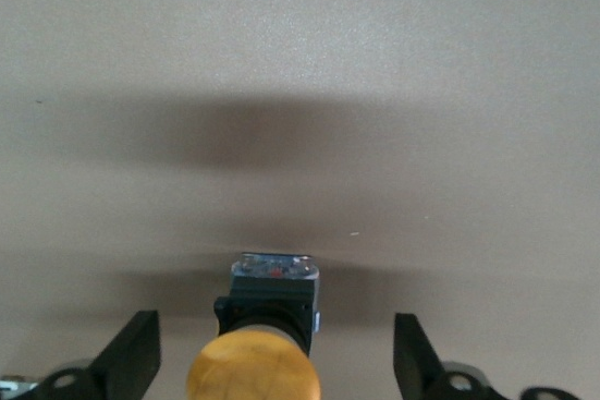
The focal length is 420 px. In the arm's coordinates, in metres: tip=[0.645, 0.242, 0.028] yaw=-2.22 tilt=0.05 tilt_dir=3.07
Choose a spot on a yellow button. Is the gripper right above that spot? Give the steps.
Yellow button: pixel (254, 383)
Spot straight below the gripper: (281, 326)
Error right in the picture: about -0.006 m
Error up in the picture: about 0.008 m (measured in the arm's xy plane; from this camera angle, the point appears below the landing spot)
Picture right, in the arm's axes = (cos(yaw), sin(yaw)) = (cos(-2.22), sin(-2.22)) = (-0.605, -0.797)
Picture up, in the arm's axes = (-sin(yaw), cos(yaw)) = (0.797, -0.605)
Move = error right * picture right + error up * picture up = -0.006 * (-0.605, -0.797) + 0.008 * (0.797, -0.605) = (0.010, 0.000) m
New position = tip + move = (0.645, 0.242) + (0.010, 0.000) = (0.655, 0.242) m
Distance to move = sqrt(0.010^2 + 0.000^2) = 0.010 m
Lined up (within 0.02 m)? 0.010 < 0.02, so yes
